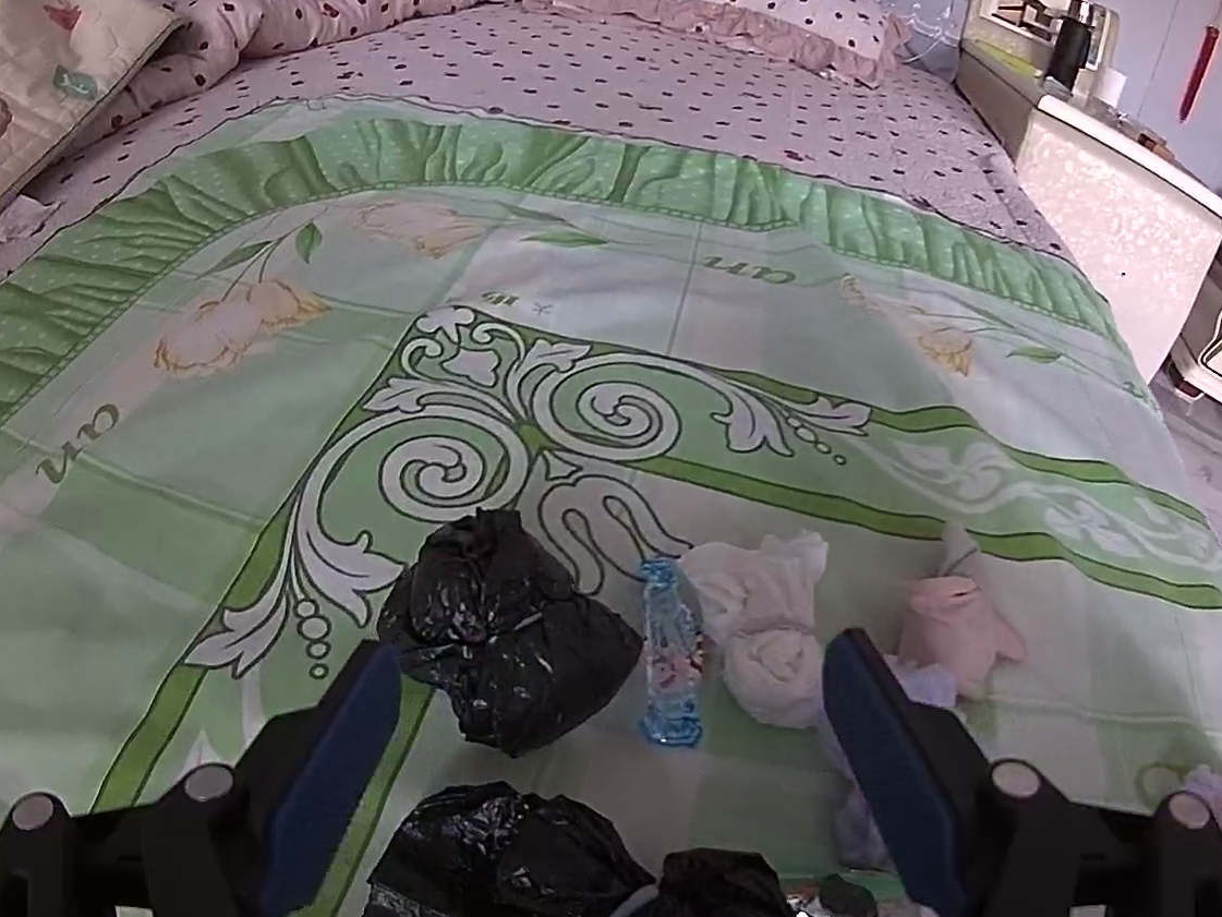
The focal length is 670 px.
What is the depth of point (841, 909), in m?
0.160
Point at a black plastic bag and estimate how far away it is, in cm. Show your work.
Position in the image: (491, 623)
Opposite edges: (419, 553), (586, 720)
Apparent size = sqrt((586 - 419)**2 + (720 - 553)**2) = 236 px
True size ~ 7.6 cm
Depth = focal length * true size / apparent size = 670 * 7.6 / 236 = 21.6 cm
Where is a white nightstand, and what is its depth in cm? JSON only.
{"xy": [1139, 224], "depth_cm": 83.1}
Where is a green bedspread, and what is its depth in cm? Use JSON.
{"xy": [116, 529], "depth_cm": 24.7}
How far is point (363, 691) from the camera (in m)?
0.096
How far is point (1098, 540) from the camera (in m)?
0.302
